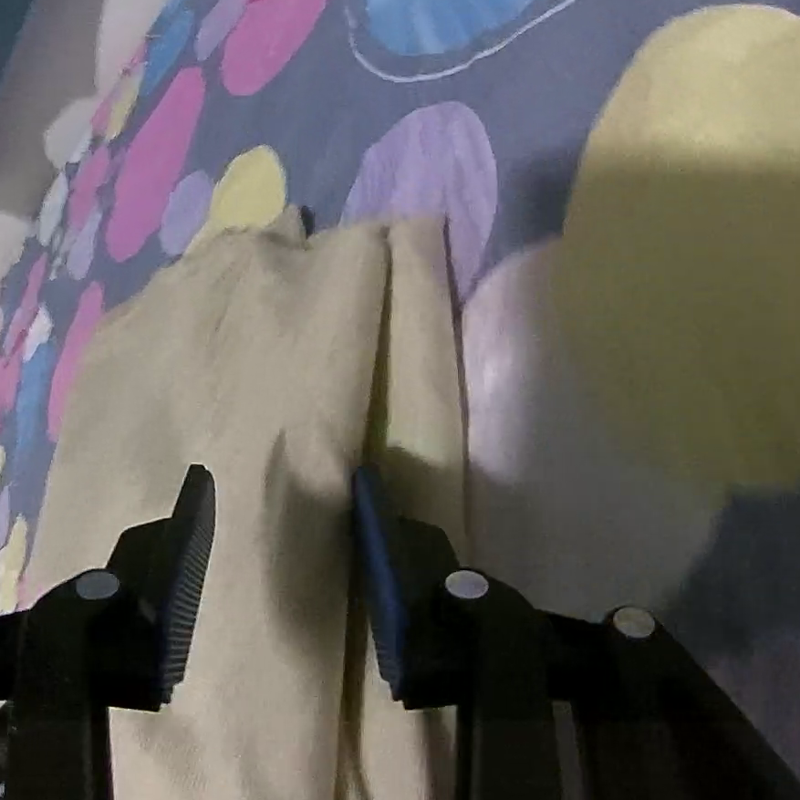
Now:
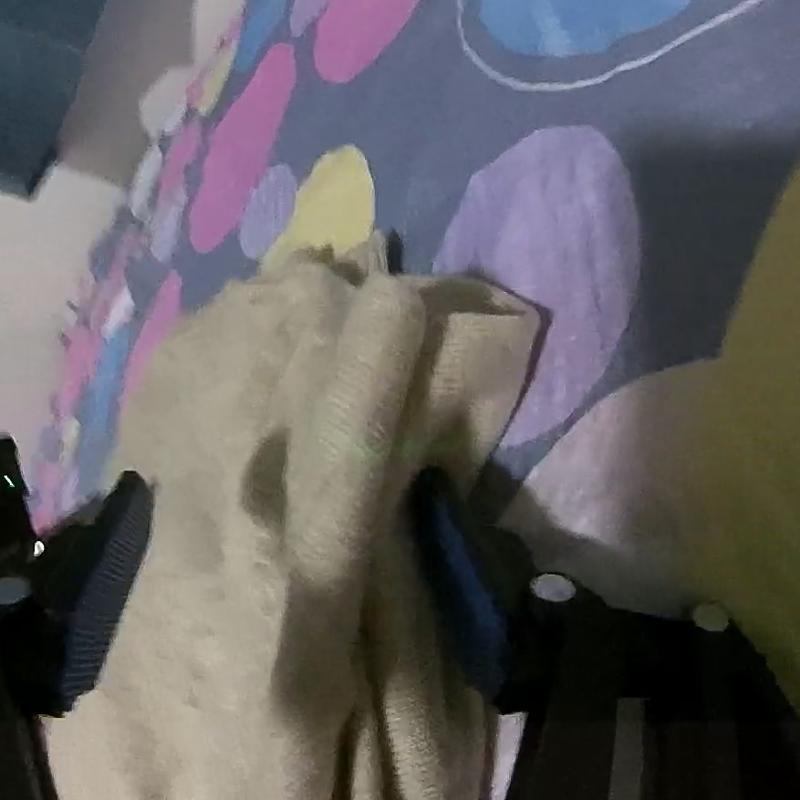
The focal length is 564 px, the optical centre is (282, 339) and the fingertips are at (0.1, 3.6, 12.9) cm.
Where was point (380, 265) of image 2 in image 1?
[300, 230]
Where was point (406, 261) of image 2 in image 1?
[317, 224]
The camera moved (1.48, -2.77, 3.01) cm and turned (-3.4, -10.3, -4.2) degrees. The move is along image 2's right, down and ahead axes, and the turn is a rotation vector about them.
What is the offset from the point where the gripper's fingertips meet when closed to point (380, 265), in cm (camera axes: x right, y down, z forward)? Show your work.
Same point in image 1: (300, 230)
Lens distortion: small
Corrected for the turn = (300, 230) rotated by (3.4, 10.3, 4.2) degrees = (414, 197)
Shift in y = 197 - 265 = -68 px
Pixels from centre = 197 - 339 = -142 px
Depth = (focal length * move down - pixels from centre * move ahead) / shift = (564 * (-2.77) - (-142) * 3.01) / (-68) = (-1562.28 - (-427.42)) / (-68) = -1134.86 / (-68) = 16.7 cm
Right of the camera = (x - centre x) * depth / focal length = (380 - 282) * 16.7 / 564 = 2.9 cm
Down from the camera = (y - centre y) * depth / focal length = (265 - 339) * 16.7 / 564 = -2.2 cm
Offset = (right, down, depth) - fingertips = (2.9, -2.2, 16.7) - (0.1, 3.6, 12.9) = (2.8, -5.8, 3.8) cm
Between the fingers? no
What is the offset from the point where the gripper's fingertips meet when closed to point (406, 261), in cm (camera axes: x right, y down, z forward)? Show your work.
Same point in image 1: (317, 224)
Lens distortion: small
Corrected for the turn = (317, 224) rotated by (3.4, 10.3, 4.2) degrees = (432, 191)
Shift in y = 191 - 261 = -70 px
Pixels from centre = 191 - 339 = -148 px
Depth = (focal length * move down - pixels from centre * move ahead) / shift = (564 * (-2.77) - (-148) * 3.01) / (-70) = (-1562.28 - (-445.48)) / (-70) = -1116.8 / (-70) = 16.0 cm
Right of the camera = (x - centre x) * depth / focal length = (406 - 282) * 16.0 / 564 = 3.5 cm
Down from the camera = (y - centre y) * depth / focal length = (261 - 339) * 16.0 / 564 = -2.2 cm
Offset = (right, down, depth) - fingertips = (3.5, -2.2, 16.0) - (0.1, 3.6, 12.9) = (3.4, -5.8, 3.1) cm
Between the fingers? no
